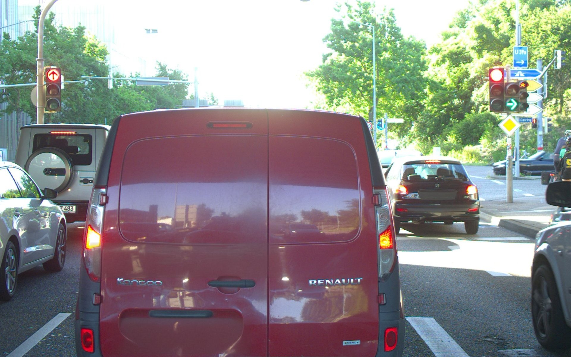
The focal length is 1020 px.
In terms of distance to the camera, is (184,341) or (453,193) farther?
(453,193)

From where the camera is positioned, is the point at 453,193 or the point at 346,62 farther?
the point at 346,62

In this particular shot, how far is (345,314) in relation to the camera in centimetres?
510

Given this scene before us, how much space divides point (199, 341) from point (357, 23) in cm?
6998

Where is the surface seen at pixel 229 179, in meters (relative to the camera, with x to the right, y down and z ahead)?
(-0.27, 0.02, 5.09)

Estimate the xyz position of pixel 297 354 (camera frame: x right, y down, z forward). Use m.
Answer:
(0.07, 0.89, 5.06)

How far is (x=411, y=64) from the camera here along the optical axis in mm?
71159

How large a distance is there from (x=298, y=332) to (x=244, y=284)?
359 millimetres

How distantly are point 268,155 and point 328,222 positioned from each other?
1.48ft

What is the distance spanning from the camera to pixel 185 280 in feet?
16.7

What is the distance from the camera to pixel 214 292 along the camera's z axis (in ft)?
16.6

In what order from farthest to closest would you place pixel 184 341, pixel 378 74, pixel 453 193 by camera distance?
pixel 378 74 > pixel 453 193 > pixel 184 341

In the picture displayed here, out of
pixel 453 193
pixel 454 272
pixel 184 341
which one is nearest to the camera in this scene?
pixel 184 341

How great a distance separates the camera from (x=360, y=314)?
5117 mm

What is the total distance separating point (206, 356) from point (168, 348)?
196mm

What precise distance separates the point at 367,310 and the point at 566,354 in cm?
302

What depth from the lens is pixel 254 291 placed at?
504 centimetres

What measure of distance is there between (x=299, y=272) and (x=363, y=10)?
7153 centimetres

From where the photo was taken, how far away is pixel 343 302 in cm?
513

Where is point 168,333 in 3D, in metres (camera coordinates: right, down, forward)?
(-0.57, 0.79, 5.09)

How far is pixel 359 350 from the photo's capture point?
16.8ft

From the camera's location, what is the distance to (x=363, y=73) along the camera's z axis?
7280 cm

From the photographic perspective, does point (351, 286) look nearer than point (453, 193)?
Yes
